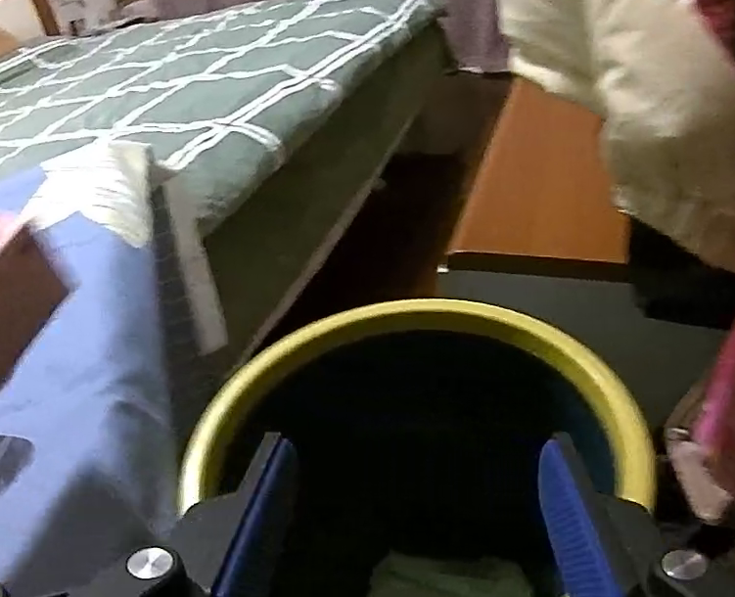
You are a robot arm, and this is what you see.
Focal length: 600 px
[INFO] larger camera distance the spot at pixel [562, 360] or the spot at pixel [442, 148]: the spot at pixel [442, 148]
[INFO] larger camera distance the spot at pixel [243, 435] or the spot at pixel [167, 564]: the spot at pixel [243, 435]
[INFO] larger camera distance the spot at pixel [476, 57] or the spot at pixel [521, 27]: the spot at pixel [476, 57]
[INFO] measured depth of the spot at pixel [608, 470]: 28.2 centimetres
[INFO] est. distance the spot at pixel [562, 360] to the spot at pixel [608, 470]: 7.0 centimetres
